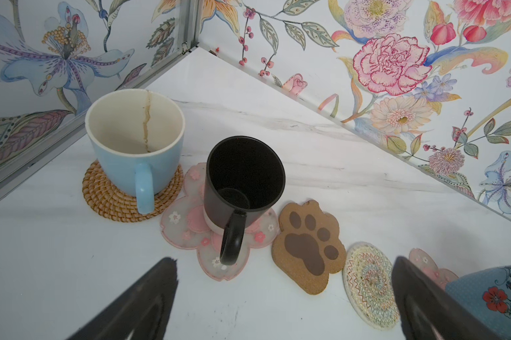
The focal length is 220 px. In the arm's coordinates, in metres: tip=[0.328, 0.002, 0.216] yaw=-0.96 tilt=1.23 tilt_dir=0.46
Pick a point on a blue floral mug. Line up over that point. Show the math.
Blue floral mug: at (485, 297)
Where the gripper would land: (208, 325)
Error right in the image ~ 0.317 m
Error up in the image ~ 0.025 m
Image right, in the arm's axes = (cos(yaw), sin(yaw)) = (cos(-0.96), sin(-0.96)) = (0.574, -0.819)
Image up, in the arm's axes = (-sin(yaw), cos(yaw)) = (0.819, 0.574)
Move = error right * image right + error up * image up = 0.317 * (0.574, -0.819) + 0.025 * (0.819, 0.574) = (0.202, -0.245) m
Target = tip + move = (0.328, 0.002) + (0.202, -0.245) = (0.530, -0.243) m
Distance to move = sqrt(0.202**2 + (-0.245)**2) = 0.318 m
Lined up to begin with (within 0.02 m)? 0.318 >= 0.02, so no
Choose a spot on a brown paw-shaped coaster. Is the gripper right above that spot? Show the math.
Brown paw-shaped coaster: at (308, 248)
Where the gripper would land: (208, 325)
Error right in the image ~ 0.124 m
Error up in the image ~ 0.088 m
Image right, in the arm's axes = (cos(yaw), sin(yaw)) = (cos(-0.96), sin(-0.96)) = (0.574, -0.819)
Image up, in the arm's axes = (-sin(yaw), cos(yaw)) = (0.819, 0.574)
Move = error right * image right + error up * image up = 0.124 * (0.574, -0.819) + 0.088 * (0.819, 0.574) = (0.143, -0.051) m
Target = tip + move = (0.328, 0.002) + (0.143, -0.051) = (0.471, -0.049) m
Distance to move = sqrt(0.143**2 + (-0.051)**2) = 0.152 m
Lined up (within 0.02 m)? 0.152 >= 0.02, so no
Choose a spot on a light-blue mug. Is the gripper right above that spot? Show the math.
Light-blue mug: at (125, 164)
Where the gripper would land: (208, 325)
Error right in the image ~ -0.110 m
Error up in the image ~ 0.100 m
Image right, in the arm's axes = (cos(yaw), sin(yaw)) = (cos(-0.96), sin(-0.96)) = (0.574, -0.819)
Image up, in the arm's axes = (-sin(yaw), cos(yaw)) = (0.819, 0.574)
Move = error right * image right + error up * image up = -0.110 * (0.574, -0.819) + 0.100 * (0.819, 0.574) = (0.019, 0.147) m
Target = tip + move = (0.328, 0.002) + (0.019, 0.147) = (0.347, 0.149) m
Distance to move = sqrt(0.019**2 + 0.147**2) = 0.148 m
Lined up (within 0.02 m)? 0.148 >= 0.02, so no
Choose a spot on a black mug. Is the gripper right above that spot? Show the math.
Black mug: at (245, 175)
Where the gripper would land: (208, 325)
Error right in the image ~ 0.011 m
Error up in the image ~ 0.151 m
Image right, in the arm's axes = (cos(yaw), sin(yaw)) = (cos(-0.96), sin(-0.96)) = (0.574, -0.819)
Image up, in the arm's axes = (-sin(yaw), cos(yaw)) = (0.819, 0.574)
Move = error right * image right + error up * image up = 0.011 * (0.574, -0.819) + 0.151 * (0.819, 0.574) = (0.130, 0.078) m
Target = tip + move = (0.328, 0.002) + (0.130, 0.078) = (0.458, 0.080) m
Distance to move = sqrt(0.130**2 + 0.078**2) = 0.152 m
Lined up (within 0.02 m)? 0.152 >= 0.02, so no
